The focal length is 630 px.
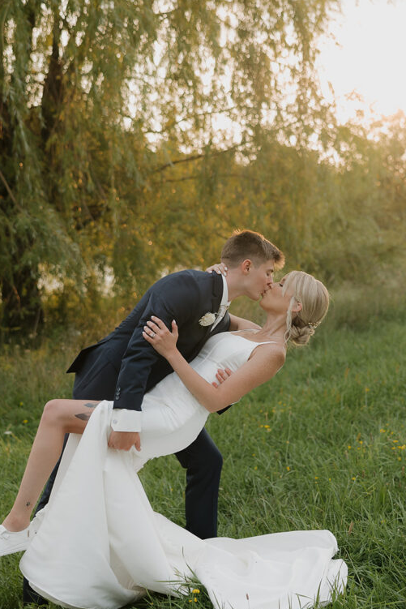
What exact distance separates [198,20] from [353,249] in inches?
303

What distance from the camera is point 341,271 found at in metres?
14.0

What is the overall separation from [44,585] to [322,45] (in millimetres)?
7211

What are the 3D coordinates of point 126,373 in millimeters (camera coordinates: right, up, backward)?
(-353, -321, -2938)

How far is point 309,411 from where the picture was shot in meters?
5.65

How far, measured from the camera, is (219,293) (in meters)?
3.27

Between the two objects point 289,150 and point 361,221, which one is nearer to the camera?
point 289,150

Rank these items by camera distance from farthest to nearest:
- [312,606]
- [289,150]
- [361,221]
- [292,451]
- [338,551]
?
[361,221], [289,150], [292,451], [338,551], [312,606]

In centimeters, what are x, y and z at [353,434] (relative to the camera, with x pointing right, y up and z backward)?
(122, -105, -503)

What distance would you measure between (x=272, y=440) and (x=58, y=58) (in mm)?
5359

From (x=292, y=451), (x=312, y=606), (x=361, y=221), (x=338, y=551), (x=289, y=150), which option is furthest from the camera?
(x=361, y=221)

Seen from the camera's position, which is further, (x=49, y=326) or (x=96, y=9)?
(x=49, y=326)

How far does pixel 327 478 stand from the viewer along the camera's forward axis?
4.03 m

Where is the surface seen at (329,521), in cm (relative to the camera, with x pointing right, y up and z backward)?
(74, -127, -364)

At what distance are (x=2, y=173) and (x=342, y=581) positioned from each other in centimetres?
585

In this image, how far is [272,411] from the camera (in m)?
5.77

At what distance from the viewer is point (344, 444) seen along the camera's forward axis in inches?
185

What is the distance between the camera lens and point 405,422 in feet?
16.3

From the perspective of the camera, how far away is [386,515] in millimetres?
3567

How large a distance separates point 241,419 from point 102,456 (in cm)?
298

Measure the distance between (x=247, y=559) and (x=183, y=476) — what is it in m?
1.54

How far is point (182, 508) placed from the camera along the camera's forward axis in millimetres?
4137

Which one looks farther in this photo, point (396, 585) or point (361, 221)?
point (361, 221)
